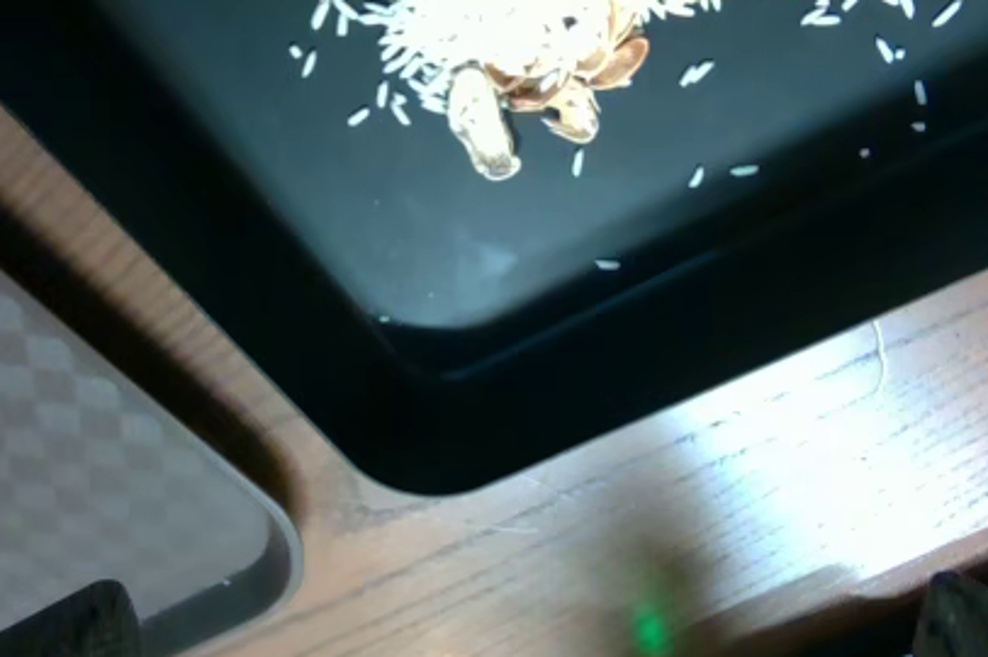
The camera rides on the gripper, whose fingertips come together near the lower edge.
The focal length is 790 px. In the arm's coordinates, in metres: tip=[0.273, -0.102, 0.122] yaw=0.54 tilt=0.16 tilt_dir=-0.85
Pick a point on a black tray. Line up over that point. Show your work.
Black tray: at (397, 276)
Spot straight below the gripper: (499, 210)
Error right in the picture ~ -0.028 m
Error up in the picture ~ -0.019 m
Picture right, in the arm's axes = (cos(yaw), sin(yaw)) = (cos(0.54), sin(0.54)) = (0.858, 0.514)
Picture up, in the arm's axes = (-sin(yaw), cos(yaw)) = (-0.514, 0.858)
Move = error right * picture right + error up * picture up = -0.028 * (0.858, 0.514) + (-0.019) * (-0.514, 0.858) = (-0.014, -0.031) m
Goal = tip + move = (0.273, -0.102) + (-0.014, -0.031) = (0.259, -0.133) m
Distance to move = sqrt((-0.014)**2 + (-0.031)**2) = 0.034 m
Lined up already (within 0.02 m)? 0.034 >= 0.02, so no
